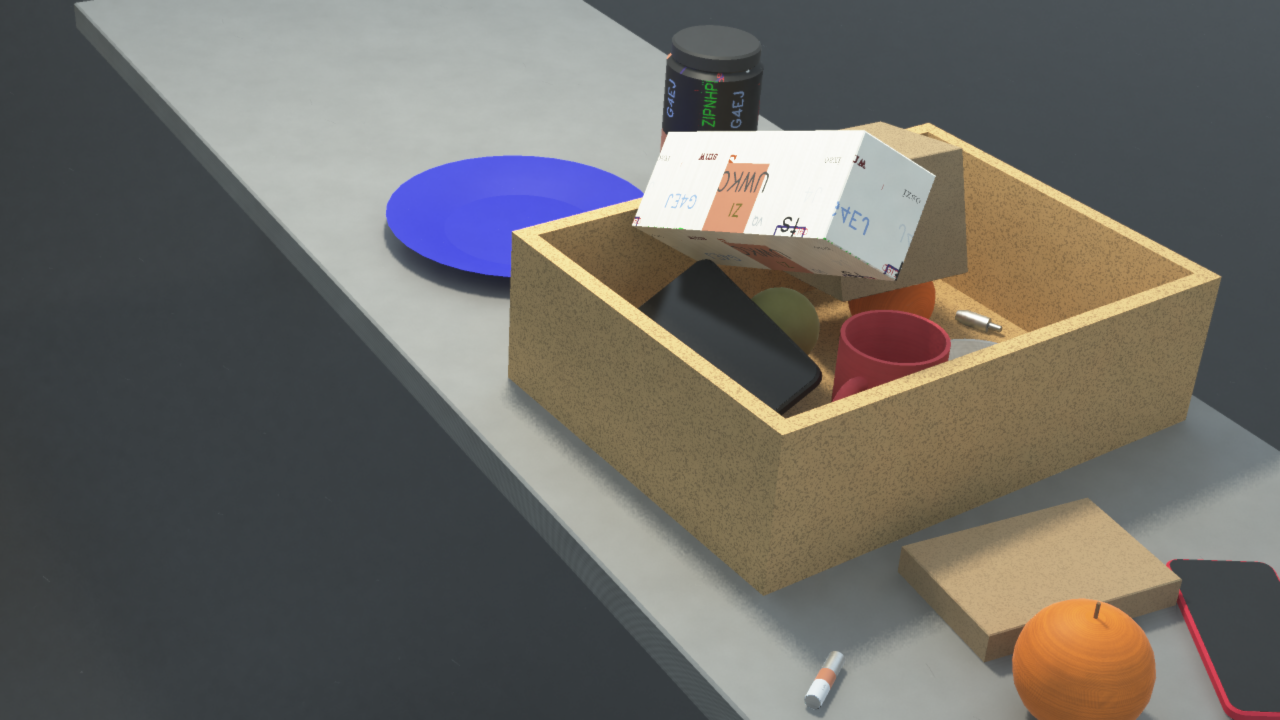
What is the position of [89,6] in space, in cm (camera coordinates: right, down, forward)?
(-57.9, -37.2, 193.8)

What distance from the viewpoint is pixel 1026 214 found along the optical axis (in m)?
1.418

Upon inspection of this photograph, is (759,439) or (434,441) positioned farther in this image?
(434,441)

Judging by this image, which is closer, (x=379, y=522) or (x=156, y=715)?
(x=156, y=715)

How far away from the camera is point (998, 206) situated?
144.1 cm

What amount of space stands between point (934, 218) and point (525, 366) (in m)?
0.312

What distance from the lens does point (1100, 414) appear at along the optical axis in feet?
4.215

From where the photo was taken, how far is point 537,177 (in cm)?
162.0

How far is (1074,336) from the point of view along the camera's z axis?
122.1 centimetres

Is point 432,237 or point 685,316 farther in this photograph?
point 432,237

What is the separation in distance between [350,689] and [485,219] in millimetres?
684

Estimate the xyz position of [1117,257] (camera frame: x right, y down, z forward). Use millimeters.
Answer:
(351, -75, 1354)

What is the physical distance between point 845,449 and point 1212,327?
186.6 centimetres

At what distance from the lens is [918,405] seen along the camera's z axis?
1154 mm

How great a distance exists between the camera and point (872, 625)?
1.130 m

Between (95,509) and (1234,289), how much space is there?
5.846 ft

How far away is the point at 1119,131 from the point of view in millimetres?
3469
